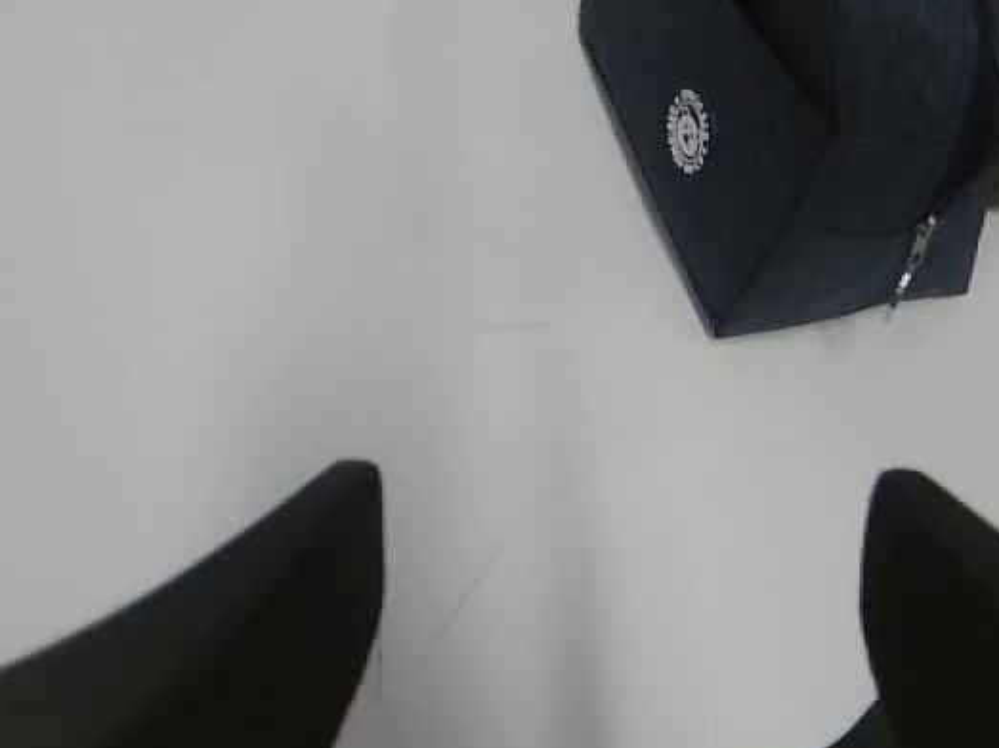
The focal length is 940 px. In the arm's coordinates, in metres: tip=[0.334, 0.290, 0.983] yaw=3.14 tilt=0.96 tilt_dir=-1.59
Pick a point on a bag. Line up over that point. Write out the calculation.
Bag: at (841, 73)
Spot straight below the gripper: (607, 696)
Gap right in the image ≈ 0.044 m
Gap up in the image ≈ 0.102 m
Image right, in the arm's axes = (cos(yaw), sin(yaw)) = (cos(3.14), sin(3.14)) = (-1.000, 0.002)
Image up, in the arm's axes = (-sin(yaw), cos(yaw)) = (-0.002, -1.000)
Move = gap right × image right + gap up × image up = 0.044 × (-1.000, 0.002) + 0.102 × (-0.002, -1.000) = (-0.044, -0.102) m
Target = tip + move = (0.334, 0.290) + (-0.044, -0.102) = (0.290, 0.188) m
Distance to move = √((-0.044)² + (-0.102)²) = 0.111 m
Lined up already (within 0.02 m)? 0.111 ≥ 0.02, so no
